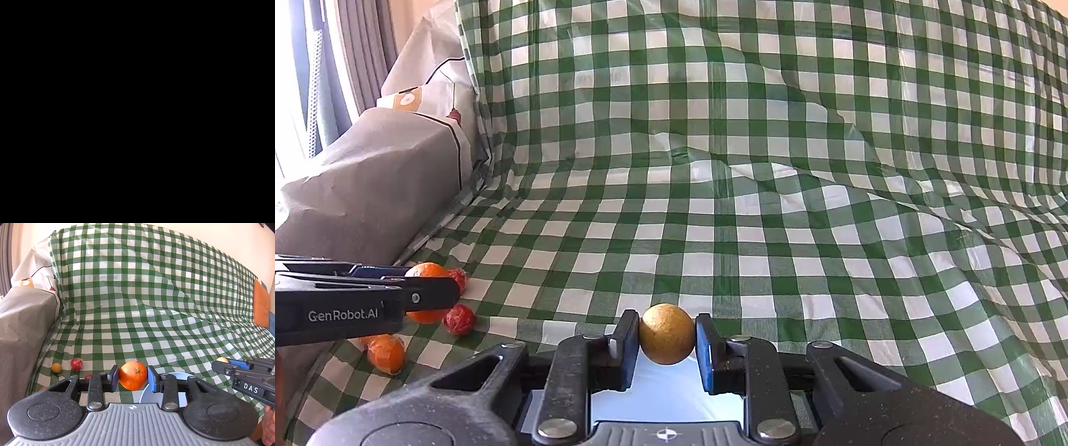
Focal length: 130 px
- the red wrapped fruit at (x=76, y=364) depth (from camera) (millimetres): 283
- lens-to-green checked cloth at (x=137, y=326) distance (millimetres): 486
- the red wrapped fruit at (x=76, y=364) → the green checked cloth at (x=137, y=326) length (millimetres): 275
